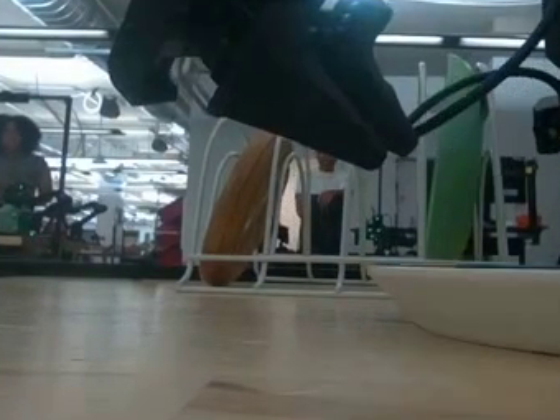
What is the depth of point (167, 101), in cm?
23.2
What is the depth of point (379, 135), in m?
0.28
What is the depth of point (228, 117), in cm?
25.1
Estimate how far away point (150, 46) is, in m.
0.20
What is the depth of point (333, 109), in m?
0.24
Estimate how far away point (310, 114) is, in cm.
24.3
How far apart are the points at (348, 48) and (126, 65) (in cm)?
12.1
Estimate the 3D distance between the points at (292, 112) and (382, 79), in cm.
6.2
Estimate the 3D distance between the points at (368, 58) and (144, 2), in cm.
12.7
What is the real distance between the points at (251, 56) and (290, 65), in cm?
1.8
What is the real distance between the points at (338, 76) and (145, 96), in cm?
11.5
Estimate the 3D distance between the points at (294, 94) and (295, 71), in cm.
1.4
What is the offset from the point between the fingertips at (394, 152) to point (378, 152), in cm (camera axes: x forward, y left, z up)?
-1.9, 1.0, -0.2
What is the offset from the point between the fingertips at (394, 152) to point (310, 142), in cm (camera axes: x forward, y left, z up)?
-1.0, 4.0, 0.4
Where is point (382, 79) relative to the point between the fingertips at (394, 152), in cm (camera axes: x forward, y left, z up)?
2.3, 0.3, 4.0
